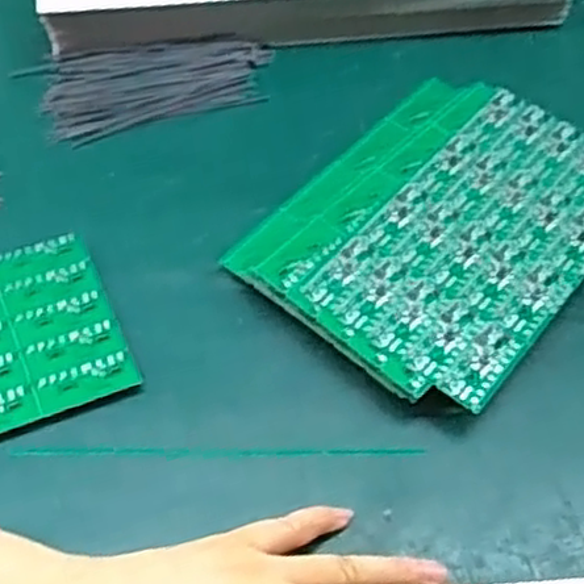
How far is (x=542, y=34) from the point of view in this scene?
1.924 feet

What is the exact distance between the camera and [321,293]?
436mm

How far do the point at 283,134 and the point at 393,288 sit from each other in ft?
0.460

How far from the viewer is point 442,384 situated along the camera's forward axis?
41.0 centimetres

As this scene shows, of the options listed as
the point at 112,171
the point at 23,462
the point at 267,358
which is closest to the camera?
the point at 23,462

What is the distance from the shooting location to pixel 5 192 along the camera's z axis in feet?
1.634

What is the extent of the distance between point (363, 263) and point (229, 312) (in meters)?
0.073

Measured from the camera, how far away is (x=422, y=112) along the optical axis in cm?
52.7

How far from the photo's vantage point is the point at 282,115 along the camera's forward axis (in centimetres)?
54.1

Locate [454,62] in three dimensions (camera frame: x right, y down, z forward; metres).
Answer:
(0.101, -0.142, 0.564)

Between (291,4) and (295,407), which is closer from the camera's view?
(295,407)

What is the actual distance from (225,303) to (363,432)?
10.1cm

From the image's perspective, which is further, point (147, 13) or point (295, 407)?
point (147, 13)

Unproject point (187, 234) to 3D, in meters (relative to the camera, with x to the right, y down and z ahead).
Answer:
(-0.057, -0.031, 0.490)

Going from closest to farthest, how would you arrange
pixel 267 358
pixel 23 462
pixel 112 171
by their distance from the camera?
pixel 23 462 < pixel 267 358 < pixel 112 171

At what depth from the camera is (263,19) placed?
55.7 centimetres

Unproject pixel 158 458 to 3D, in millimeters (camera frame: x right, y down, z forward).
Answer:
(-61, 76, 407)

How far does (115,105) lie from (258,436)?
9.10 inches

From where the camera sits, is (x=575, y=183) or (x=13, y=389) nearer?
(x=13, y=389)

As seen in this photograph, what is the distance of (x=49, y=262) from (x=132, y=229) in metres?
0.051

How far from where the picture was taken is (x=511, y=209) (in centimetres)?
47.2

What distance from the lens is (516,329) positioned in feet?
1.401

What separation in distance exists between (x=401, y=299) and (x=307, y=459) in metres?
0.091
